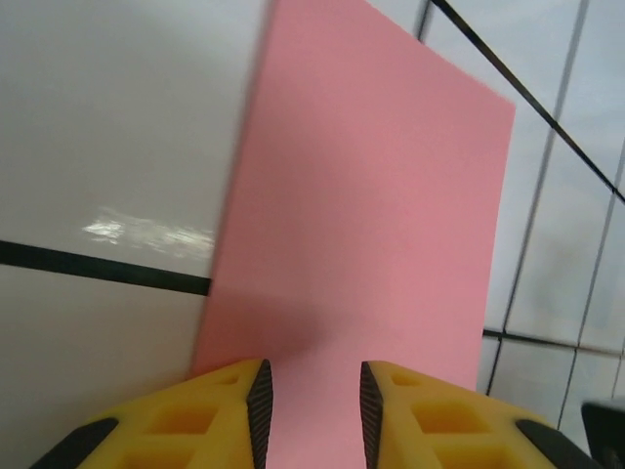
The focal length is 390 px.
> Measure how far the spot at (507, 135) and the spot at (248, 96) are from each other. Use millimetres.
115 millimetres
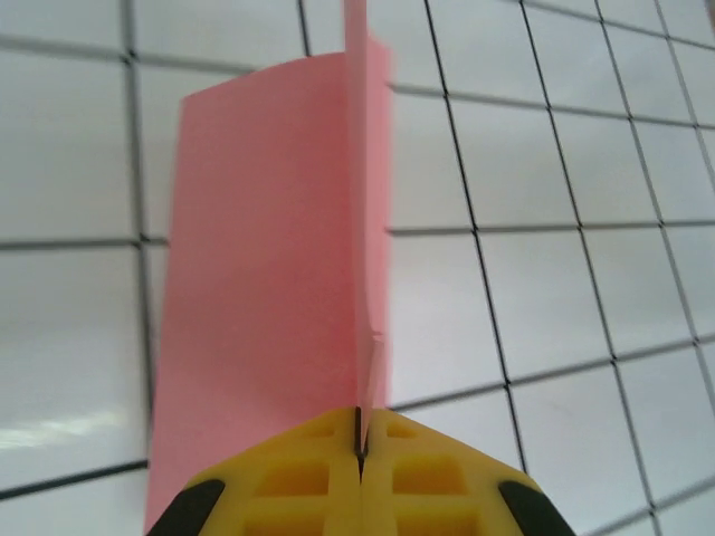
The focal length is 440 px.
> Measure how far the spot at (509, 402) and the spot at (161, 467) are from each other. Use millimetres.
196 millimetres
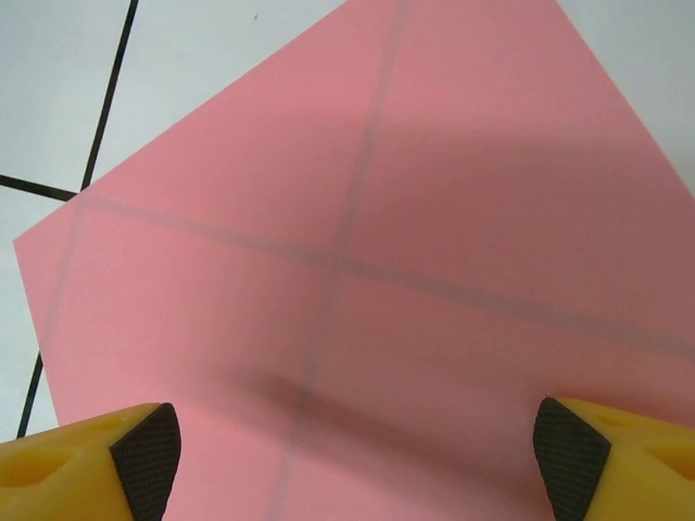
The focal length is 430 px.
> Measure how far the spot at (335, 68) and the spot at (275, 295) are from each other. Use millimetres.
66 millimetres
